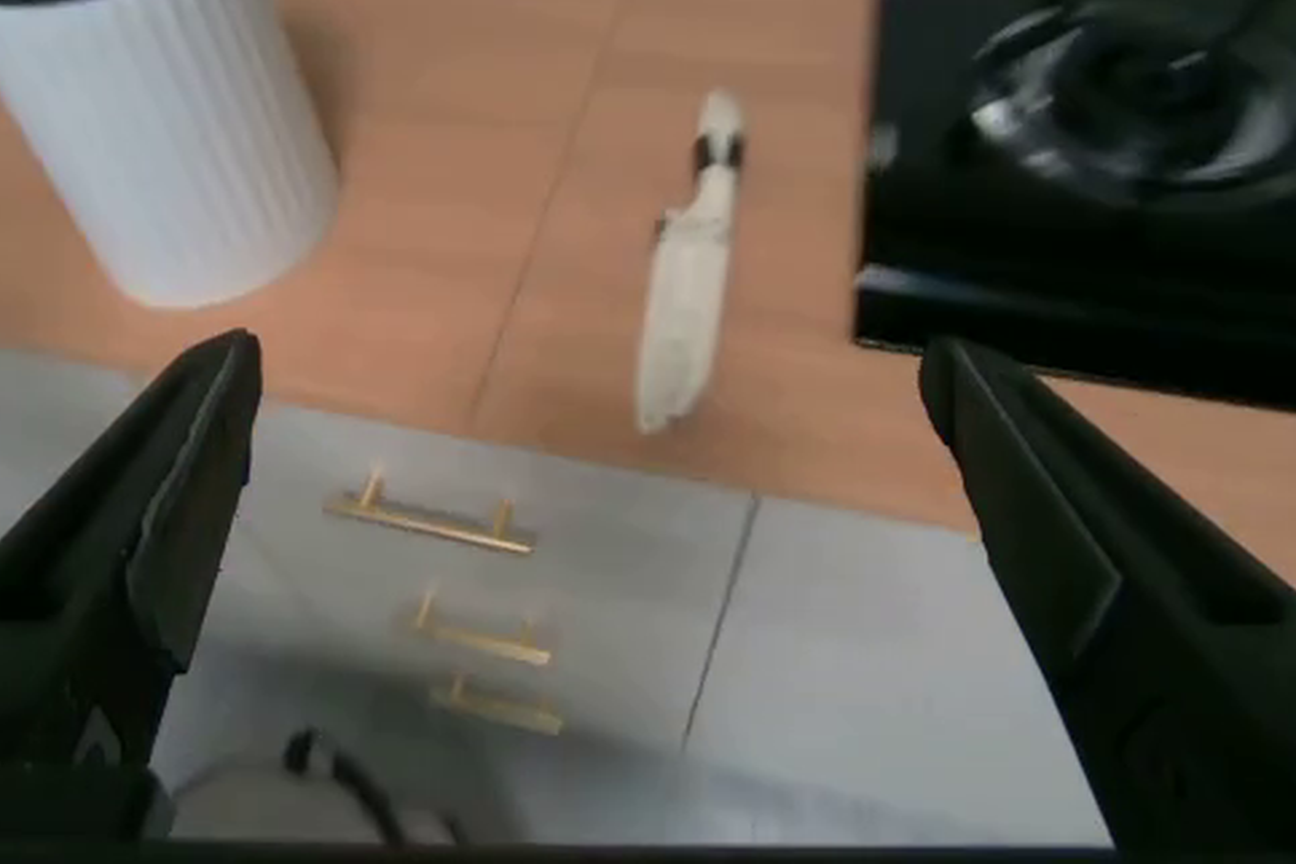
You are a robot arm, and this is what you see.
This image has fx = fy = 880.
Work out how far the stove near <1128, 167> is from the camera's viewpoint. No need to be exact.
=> I'd say 52 centimeters.
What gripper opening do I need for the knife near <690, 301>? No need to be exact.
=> Somewhere near 4 centimeters.
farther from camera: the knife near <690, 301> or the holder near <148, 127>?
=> The knife, I'd say.
